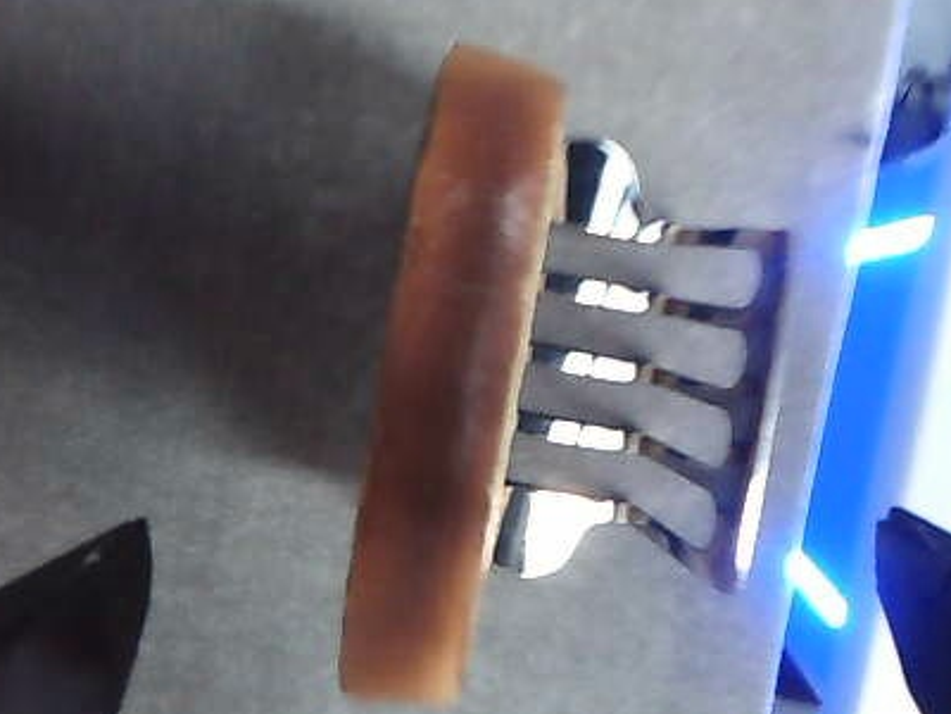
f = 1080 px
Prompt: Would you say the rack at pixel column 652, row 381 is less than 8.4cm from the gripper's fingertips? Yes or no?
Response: No.

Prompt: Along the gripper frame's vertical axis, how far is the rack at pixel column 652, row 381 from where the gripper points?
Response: 4.3cm down.

